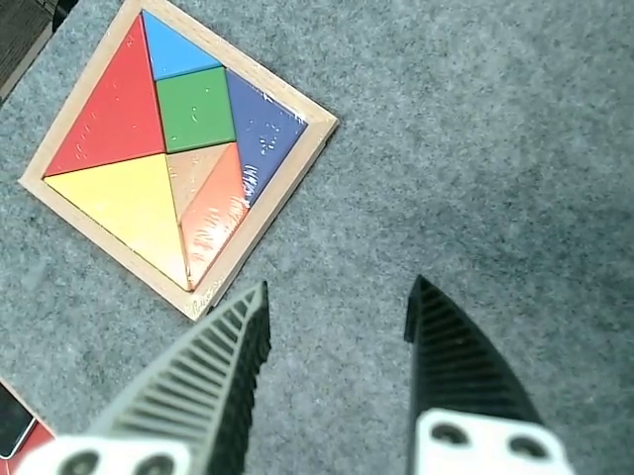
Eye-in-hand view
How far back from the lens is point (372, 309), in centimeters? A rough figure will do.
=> 21 cm
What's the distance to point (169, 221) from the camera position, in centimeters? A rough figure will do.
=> 22 cm
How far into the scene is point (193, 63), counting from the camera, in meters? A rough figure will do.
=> 0.21 m
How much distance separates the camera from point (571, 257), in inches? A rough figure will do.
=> 8 in
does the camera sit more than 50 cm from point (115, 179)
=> No
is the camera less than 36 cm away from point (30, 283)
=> Yes
